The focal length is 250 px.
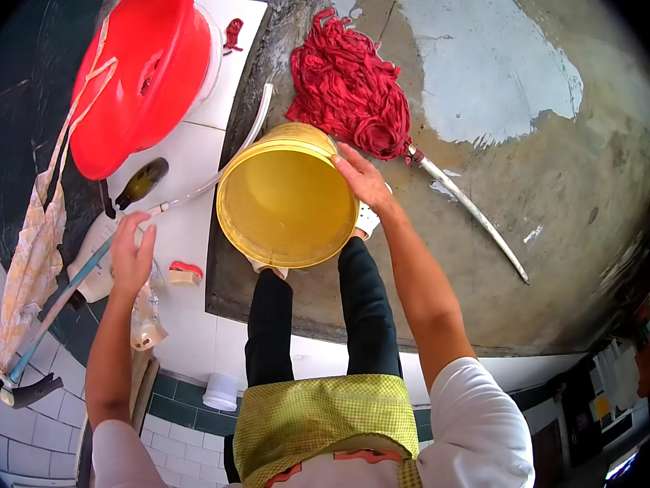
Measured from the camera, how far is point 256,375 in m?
0.464

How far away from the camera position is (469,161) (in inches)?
24.32

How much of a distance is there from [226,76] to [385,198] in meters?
0.446

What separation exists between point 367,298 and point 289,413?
286 mm

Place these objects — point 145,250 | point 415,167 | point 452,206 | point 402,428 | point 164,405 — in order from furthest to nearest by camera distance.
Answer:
point 164,405 → point 452,206 → point 415,167 → point 402,428 → point 145,250

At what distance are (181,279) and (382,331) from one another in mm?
689

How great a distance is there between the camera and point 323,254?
1.688 feet

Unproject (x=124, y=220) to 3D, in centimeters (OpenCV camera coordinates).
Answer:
(-29.3, -3.8, 27.8)

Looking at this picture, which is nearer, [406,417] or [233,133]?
[406,417]

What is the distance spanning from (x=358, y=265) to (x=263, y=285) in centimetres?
26.3

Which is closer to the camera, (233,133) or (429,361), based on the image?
(429,361)

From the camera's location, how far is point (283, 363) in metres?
0.503

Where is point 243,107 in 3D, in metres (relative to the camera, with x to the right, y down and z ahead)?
(-0.194, -0.335, 0.522)

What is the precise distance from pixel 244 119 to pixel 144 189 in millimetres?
303

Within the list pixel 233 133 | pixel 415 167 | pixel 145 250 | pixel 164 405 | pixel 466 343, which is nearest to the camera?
pixel 466 343

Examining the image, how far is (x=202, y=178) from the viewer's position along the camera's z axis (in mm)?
568

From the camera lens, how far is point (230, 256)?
83.9 centimetres

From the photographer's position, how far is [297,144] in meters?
0.374

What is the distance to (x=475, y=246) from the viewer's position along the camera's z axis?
0.817 metres

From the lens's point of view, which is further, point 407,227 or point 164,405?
point 164,405

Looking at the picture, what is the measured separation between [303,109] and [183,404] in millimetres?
1954

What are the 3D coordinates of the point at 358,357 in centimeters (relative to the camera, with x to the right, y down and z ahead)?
(6.7, 22.2, 45.2)

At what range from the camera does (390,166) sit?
2.107ft
